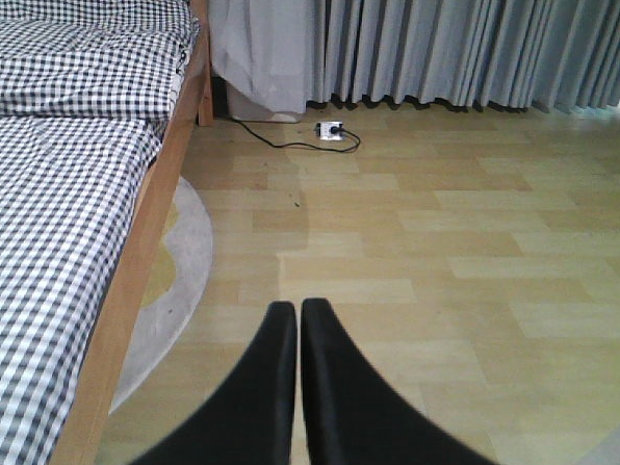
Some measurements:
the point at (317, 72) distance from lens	232.0 centimeters
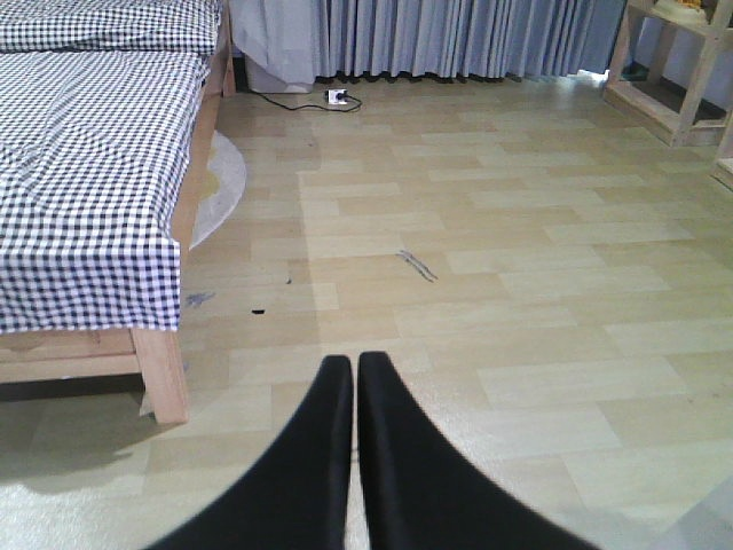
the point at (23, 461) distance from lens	112.1 centimeters
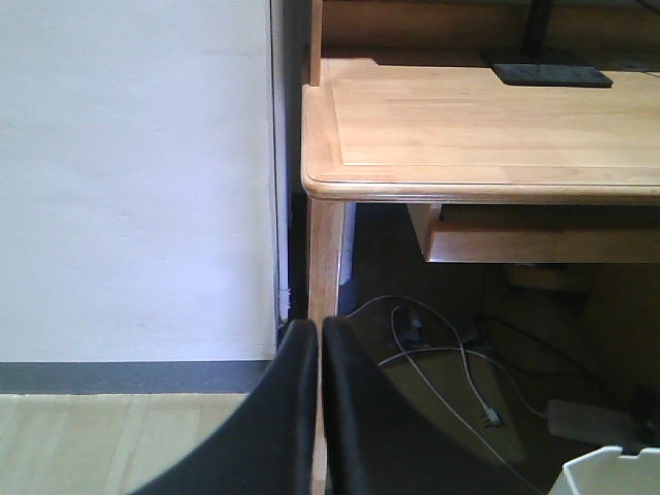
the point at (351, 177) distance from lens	54.7 centimeters
